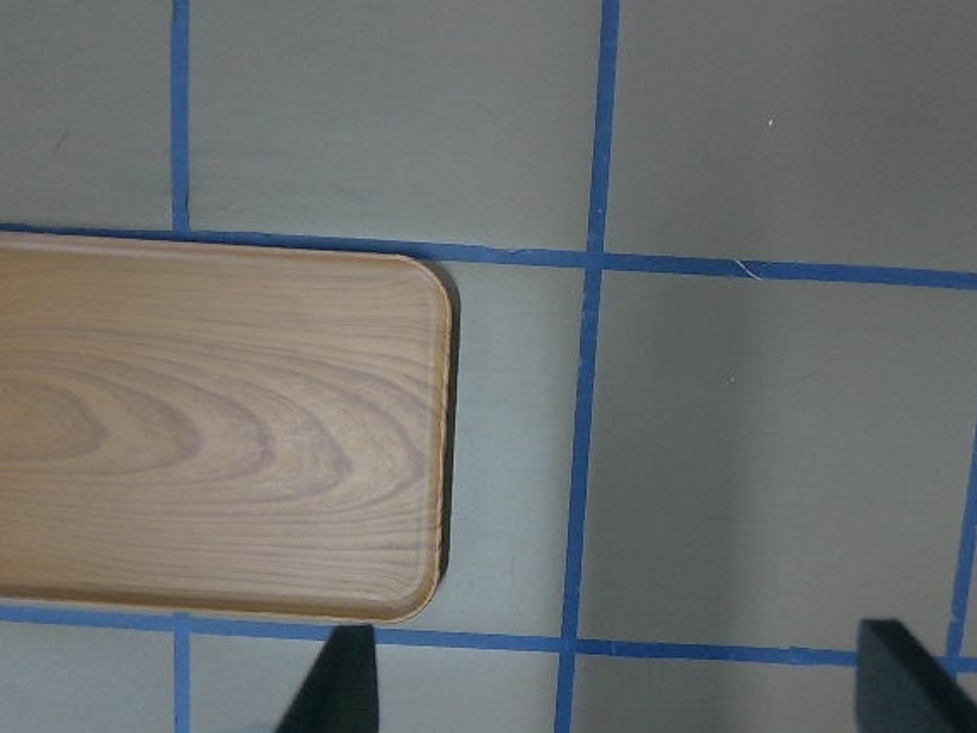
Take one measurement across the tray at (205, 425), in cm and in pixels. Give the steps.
True size ≈ 22.8 cm
Edges: (211, 611), (232, 247)
Size in the image = sqrt((232 - 211)^2 + (611 - 247)^2) = 365 px
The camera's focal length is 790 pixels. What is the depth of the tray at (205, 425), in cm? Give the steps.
Distance = focal length * true size / size in the image = 790 * 22.8 / 365 = 49.3 cm
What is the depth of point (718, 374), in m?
0.480
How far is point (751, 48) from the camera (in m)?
0.456
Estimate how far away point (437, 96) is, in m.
0.460
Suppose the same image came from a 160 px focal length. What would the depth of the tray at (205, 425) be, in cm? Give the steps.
Distance = focal length * true size / size in the image = 160 * 22.8 / 365 = 10.0 cm
